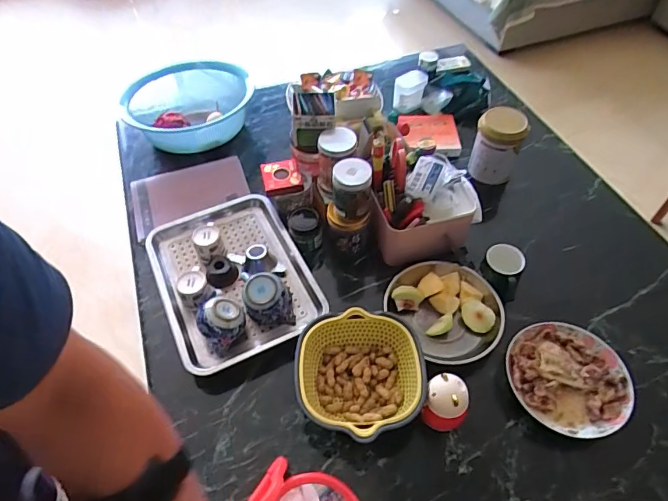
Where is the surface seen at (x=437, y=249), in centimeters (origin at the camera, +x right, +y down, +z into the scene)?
(20.3, -0.3, 91.1)

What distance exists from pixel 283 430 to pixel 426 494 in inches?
9.33

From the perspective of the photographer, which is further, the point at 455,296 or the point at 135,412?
the point at 455,296

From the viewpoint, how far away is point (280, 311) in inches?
31.89

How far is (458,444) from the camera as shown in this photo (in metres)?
0.72

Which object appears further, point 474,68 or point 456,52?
point 456,52

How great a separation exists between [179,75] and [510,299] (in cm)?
100.9

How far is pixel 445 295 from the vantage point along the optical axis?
2.842 feet

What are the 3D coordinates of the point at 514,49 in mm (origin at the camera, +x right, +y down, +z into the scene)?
(831, -926, 2146)

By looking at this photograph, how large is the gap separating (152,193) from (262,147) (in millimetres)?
295

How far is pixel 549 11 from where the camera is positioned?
6.658 ft

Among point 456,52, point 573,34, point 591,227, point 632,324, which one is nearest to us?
point 632,324

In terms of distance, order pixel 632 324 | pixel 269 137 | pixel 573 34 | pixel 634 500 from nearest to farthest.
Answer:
pixel 634 500 < pixel 632 324 < pixel 269 137 < pixel 573 34

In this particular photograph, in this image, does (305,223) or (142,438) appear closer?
(142,438)

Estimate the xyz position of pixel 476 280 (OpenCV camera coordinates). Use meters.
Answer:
(0.267, 0.056, 0.873)

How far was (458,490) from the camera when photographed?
0.69 meters

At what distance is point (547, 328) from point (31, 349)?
77.4 cm

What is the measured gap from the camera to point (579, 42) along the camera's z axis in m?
2.14

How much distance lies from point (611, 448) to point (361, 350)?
0.41 meters

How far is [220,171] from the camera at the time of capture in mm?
1116

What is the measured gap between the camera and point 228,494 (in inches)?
27.16

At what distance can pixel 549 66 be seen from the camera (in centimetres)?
216.3

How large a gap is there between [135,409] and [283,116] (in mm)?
1016
